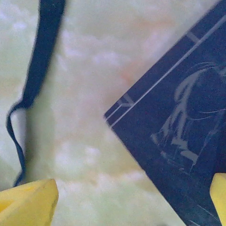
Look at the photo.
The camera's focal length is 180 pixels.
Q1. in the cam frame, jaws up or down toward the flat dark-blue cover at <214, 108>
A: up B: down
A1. A

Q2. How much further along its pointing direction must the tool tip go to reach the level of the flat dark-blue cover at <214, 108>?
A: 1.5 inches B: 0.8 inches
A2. B

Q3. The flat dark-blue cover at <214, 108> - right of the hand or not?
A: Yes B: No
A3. A

